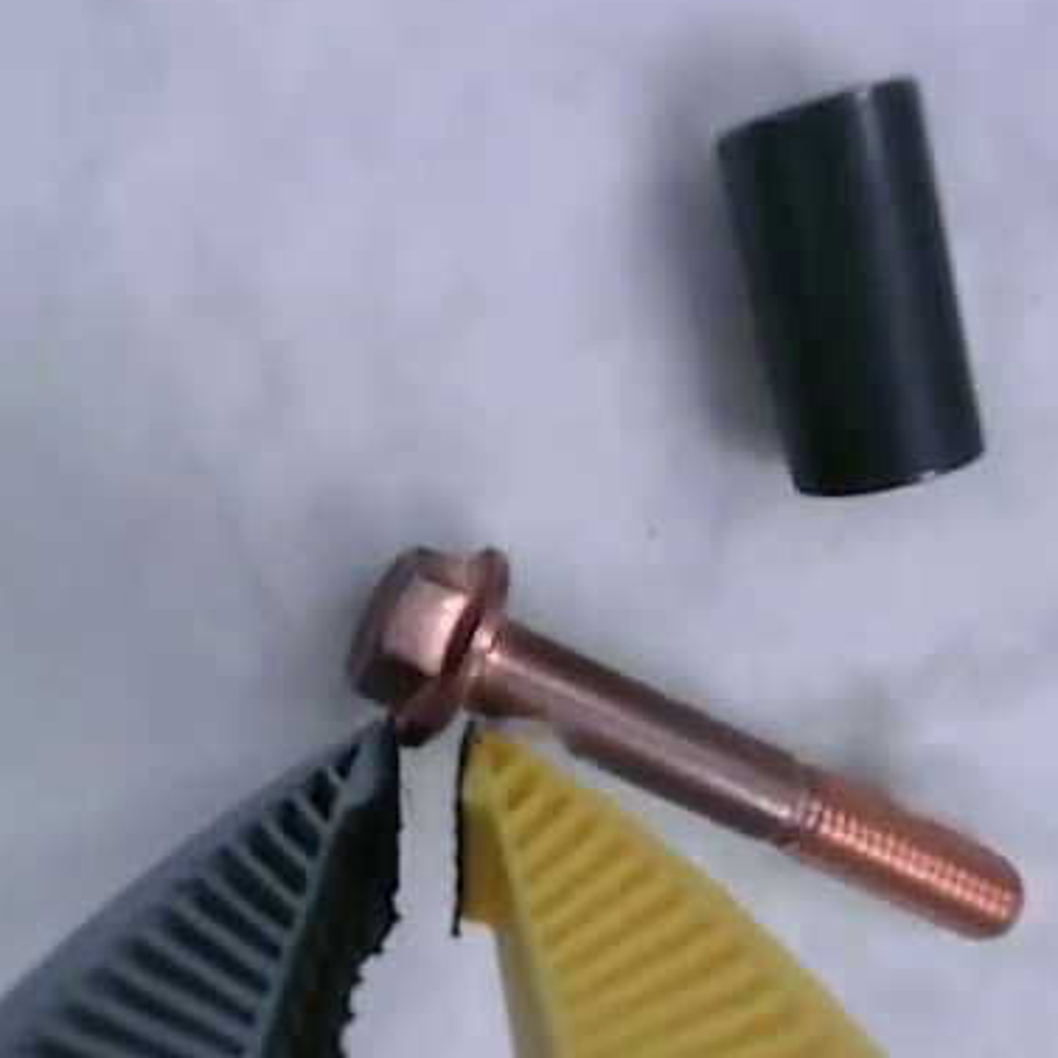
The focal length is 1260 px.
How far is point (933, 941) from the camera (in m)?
0.145
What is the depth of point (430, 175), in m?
0.126
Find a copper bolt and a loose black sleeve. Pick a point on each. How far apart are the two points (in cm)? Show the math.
Copper bolt: pixel (669, 747), depth ≈ 13.0 cm
Loose black sleeve: pixel (851, 284), depth ≈ 11.6 cm
Offset in the image plane ≈ 4.7 cm
Depth offset = 13.0 - 11.6 = 1.4 cm
Total distance = √(offset in the image plane² + depth offset²) = √(4.7² + 1.4²) = 4.9 cm
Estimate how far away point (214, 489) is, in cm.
13.1
